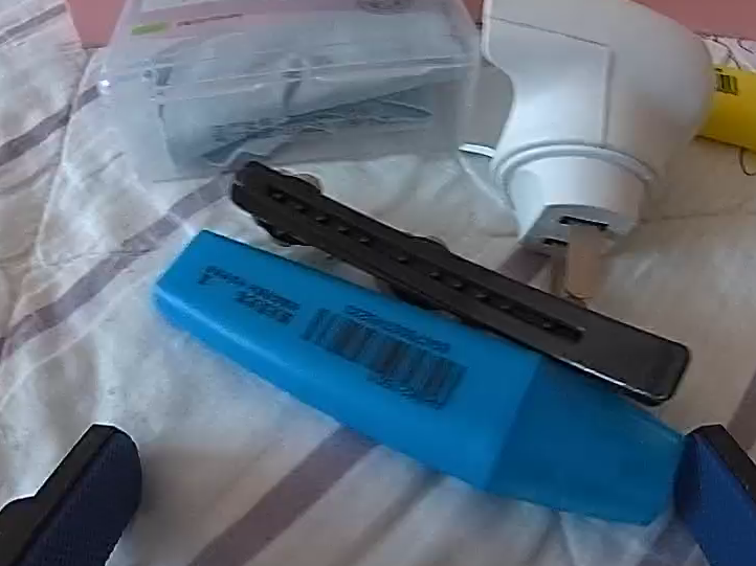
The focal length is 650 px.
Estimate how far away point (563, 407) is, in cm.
9.9
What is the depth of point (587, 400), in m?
0.101
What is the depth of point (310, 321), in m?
0.112
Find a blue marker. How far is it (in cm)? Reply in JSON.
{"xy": [489, 413], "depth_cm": 9.9}
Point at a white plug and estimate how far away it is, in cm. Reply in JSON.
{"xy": [612, 83], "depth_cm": 11.8}
